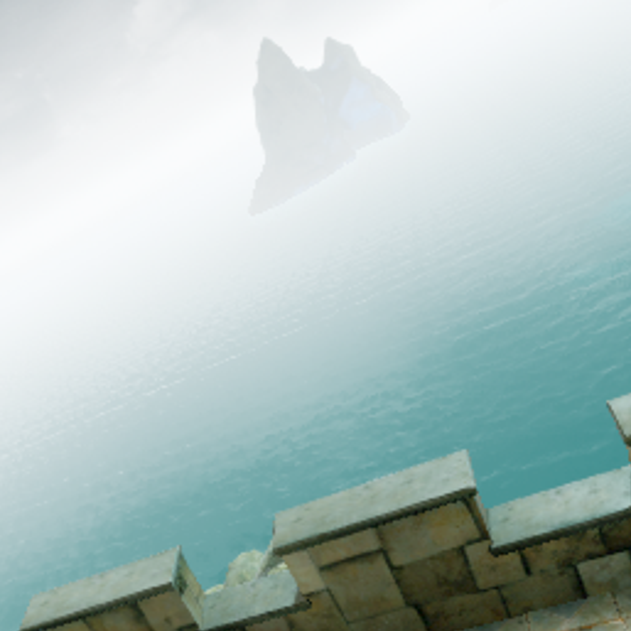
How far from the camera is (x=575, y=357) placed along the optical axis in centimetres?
6994

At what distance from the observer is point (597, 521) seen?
26.8 feet

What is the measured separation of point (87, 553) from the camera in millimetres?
73734

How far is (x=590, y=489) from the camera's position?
856 centimetres

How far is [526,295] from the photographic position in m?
82.5

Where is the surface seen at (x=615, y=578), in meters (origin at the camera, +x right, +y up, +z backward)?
(3.18, -2.85, -8.42)

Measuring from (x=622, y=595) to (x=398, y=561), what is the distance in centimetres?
235

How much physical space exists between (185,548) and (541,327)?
126 ft

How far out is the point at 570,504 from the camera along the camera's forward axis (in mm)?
8484

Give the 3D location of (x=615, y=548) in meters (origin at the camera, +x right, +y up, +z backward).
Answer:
(3.11, -2.49, -8.31)

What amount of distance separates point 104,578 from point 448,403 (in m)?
58.3

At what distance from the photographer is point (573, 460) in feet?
191

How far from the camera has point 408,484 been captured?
28.3ft

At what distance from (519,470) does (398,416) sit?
24184 mm

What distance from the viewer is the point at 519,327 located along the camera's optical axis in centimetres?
7975

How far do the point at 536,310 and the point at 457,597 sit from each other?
73.7 meters

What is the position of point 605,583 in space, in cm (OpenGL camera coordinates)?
(310, -292, -845)
